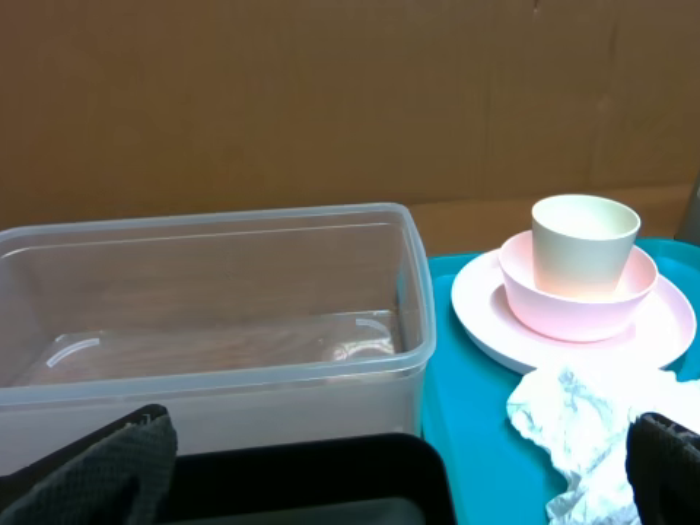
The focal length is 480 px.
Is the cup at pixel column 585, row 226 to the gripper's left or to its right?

right

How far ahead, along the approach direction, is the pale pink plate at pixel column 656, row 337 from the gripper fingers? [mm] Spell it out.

two hundred sixteen millimetres

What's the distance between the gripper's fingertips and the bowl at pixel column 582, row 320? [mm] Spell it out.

two hundred seventy-six millimetres

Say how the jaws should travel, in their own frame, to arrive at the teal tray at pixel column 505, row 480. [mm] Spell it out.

right fifty-eight millimetres; down one hundred fifty-seven millimetres; forward one hundred seventeen millimetres

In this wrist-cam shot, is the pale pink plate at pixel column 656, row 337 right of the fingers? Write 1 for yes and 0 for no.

1

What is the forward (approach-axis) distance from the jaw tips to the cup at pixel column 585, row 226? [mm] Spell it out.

two hundred sixty-four millimetres

